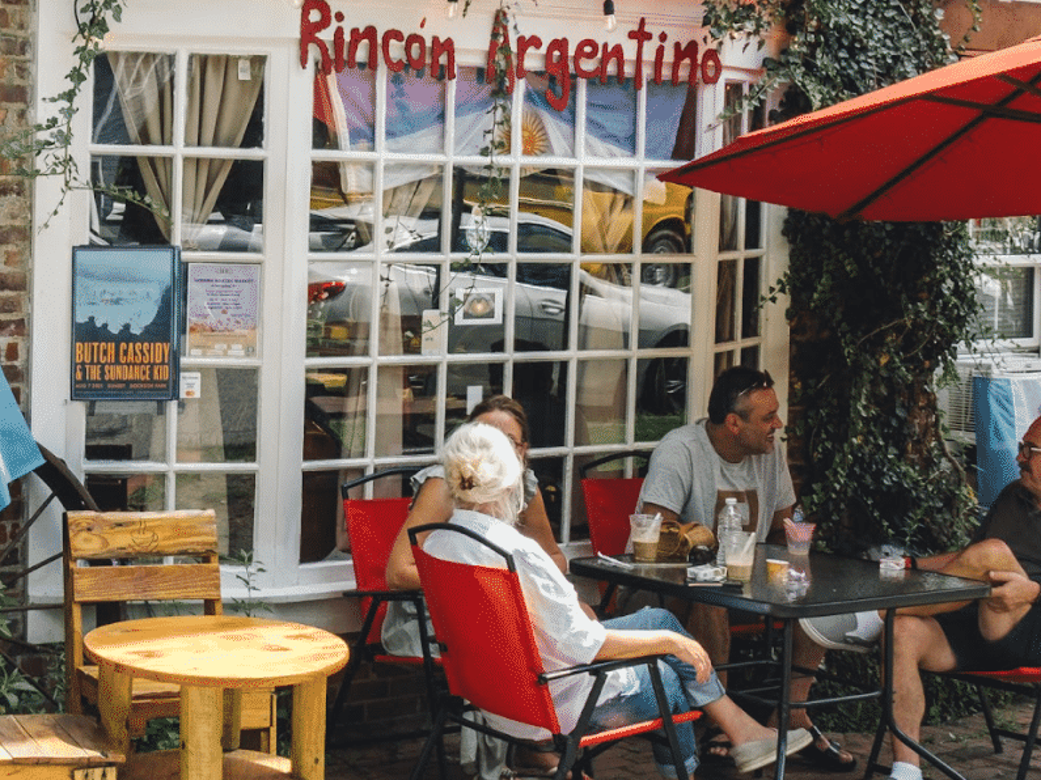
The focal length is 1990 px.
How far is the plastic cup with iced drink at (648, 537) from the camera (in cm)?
663.7
